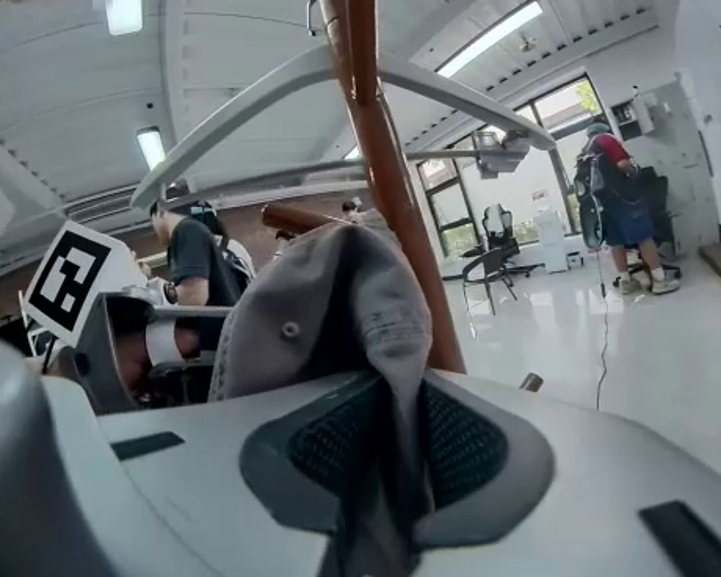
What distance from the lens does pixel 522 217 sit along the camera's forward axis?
2.77 metres

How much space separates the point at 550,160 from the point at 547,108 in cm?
72.2

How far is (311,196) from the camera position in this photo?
3956 mm

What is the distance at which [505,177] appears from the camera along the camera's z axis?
2.76 meters

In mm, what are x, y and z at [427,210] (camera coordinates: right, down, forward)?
(1226, -1451, 4139)

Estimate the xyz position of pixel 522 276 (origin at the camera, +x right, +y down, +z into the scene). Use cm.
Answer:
(220.9, -10.9, 277.2)

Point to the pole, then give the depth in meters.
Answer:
(384, 152), 0.147 meters

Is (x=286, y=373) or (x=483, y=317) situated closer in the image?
(x=286, y=373)

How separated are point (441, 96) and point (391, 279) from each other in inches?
7.01

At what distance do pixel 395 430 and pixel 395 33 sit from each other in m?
2.50

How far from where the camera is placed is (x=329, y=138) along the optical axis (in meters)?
2.92

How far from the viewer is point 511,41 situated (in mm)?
1314

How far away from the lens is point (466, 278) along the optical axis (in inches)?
91.24

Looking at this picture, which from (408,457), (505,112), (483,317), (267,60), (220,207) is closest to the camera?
(408,457)

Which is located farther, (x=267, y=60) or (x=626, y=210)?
(x=267, y=60)

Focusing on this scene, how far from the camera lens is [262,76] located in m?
1.57

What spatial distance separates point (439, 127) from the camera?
3145 millimetres

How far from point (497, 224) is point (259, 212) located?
372.3 cm
